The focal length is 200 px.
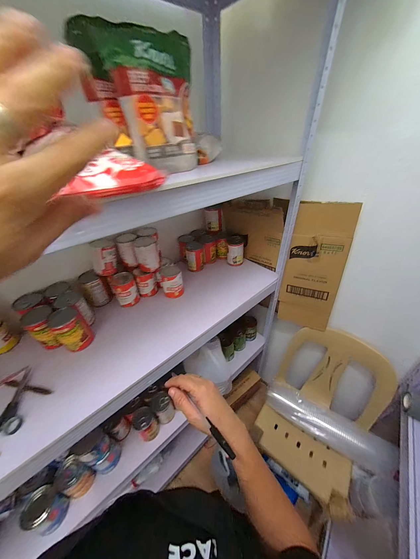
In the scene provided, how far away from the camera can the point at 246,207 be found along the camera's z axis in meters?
0.77

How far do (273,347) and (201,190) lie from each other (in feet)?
3.49

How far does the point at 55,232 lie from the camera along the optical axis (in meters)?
0.12

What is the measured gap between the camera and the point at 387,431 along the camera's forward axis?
87.2 cm

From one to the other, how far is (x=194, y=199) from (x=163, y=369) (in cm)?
44.8

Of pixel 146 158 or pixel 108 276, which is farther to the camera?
pixel 108 276

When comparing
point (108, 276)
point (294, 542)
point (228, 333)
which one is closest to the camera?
point (294, 542)

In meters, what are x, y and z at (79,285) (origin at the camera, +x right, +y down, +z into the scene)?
(-0.427, 0.021, 0.639)

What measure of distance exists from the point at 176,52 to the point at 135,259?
0.52 metres

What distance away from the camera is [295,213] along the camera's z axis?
0.62m

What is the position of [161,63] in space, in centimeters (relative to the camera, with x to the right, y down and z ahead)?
(-8.3, -36.8, 33.4)

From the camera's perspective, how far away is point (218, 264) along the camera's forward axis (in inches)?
35.06

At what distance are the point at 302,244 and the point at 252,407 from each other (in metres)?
1.09

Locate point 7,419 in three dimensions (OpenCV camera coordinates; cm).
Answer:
(-44.6, 30.8, 43.2)

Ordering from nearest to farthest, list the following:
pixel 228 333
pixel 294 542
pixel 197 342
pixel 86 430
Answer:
pixel 294 542
pixel 86 430
pixel 197 342
pixel 228 333

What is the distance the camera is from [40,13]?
1.520 feet

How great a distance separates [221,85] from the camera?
2.170 feet

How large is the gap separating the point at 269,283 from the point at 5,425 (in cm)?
80.7

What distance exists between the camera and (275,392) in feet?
3.01

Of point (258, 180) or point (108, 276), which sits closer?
point (258, 180)

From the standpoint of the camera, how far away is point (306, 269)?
2.419 ft

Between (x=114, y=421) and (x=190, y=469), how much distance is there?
714mm
